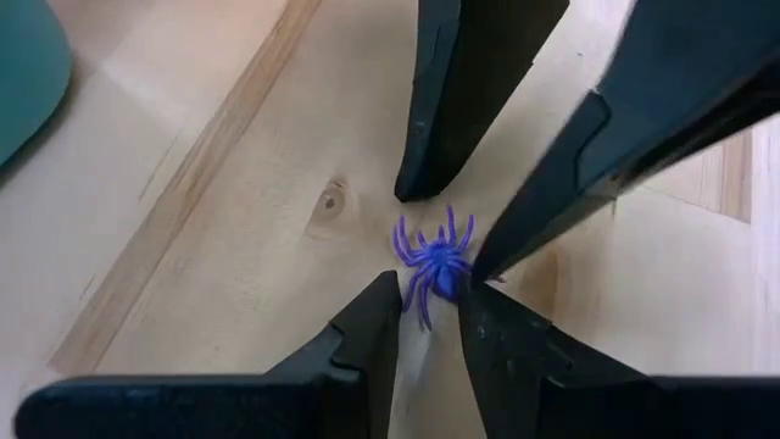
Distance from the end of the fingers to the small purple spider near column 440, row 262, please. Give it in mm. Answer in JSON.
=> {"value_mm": 12}
